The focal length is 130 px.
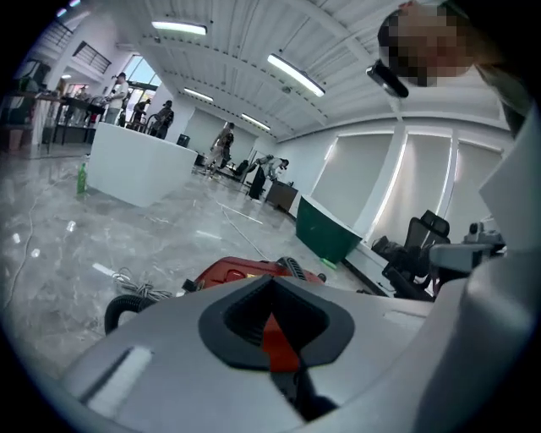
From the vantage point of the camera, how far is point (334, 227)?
147.8cm

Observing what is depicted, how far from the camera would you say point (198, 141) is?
4720 millimetres

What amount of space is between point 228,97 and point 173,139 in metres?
3.019

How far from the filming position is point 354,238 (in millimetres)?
1377

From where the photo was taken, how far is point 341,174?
2569 millimetres

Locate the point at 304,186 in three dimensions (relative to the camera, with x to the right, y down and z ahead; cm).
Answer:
(98.2, -75.6, 343.8)

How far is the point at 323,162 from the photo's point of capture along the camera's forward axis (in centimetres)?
304.9

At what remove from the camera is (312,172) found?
10.927 feet

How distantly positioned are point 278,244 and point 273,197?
2.448 meters

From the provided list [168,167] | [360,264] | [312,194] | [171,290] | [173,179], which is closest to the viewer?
[171,290]

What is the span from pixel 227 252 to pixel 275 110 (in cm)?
468.0

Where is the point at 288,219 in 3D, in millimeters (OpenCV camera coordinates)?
(463, 146, 3055)

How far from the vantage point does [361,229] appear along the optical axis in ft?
5.752

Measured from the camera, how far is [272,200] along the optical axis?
12.310 feet

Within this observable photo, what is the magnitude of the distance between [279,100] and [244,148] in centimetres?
283.6

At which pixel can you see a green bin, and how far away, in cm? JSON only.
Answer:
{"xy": [330, 233], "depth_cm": 151.4}

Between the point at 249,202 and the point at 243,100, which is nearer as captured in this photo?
the point at 249,202

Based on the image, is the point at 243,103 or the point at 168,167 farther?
the point at 243,103
